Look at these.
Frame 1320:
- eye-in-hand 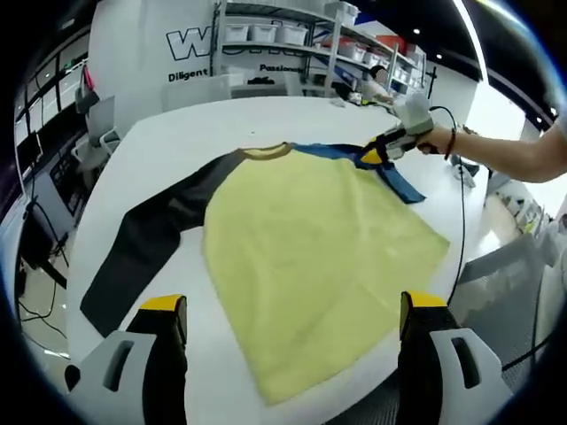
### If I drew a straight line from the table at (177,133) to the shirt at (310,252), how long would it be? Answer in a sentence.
The actual distance between the table at (177,133) and the shirt at (310,252) is close to 56.5 cm.

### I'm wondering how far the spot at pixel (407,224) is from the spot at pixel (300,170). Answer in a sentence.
From the spot at pixel (300,170) to the spot at pixel (407,224) it is 23.0 cm.

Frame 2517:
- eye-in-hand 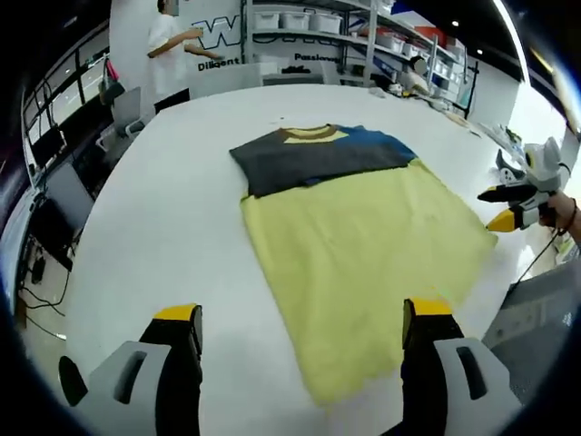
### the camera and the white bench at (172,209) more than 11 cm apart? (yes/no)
yes

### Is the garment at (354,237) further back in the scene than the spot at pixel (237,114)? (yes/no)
no

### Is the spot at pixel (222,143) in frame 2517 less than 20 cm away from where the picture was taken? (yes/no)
no

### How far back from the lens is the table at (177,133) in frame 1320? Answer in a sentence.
The camera is separated from the table at (177,133) in frame 1320 by 49.9 cm.

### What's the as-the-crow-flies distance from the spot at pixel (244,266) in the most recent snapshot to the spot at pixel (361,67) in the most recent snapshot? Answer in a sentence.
In the real scene, the spot at pixel (244,266) in the most recent snapshot and the spot at pixel (361,67) in the most recent snapshot are separated by 340.4 cm, point to point.

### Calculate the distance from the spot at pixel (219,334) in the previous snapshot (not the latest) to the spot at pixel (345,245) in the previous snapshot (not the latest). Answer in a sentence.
The estimated distance from the spot at pixel (345,245) in the previous snapshot (not the latest) to the spot at pixel (219,334) in the previous snapshot (not the latest) is 18.9 cm.

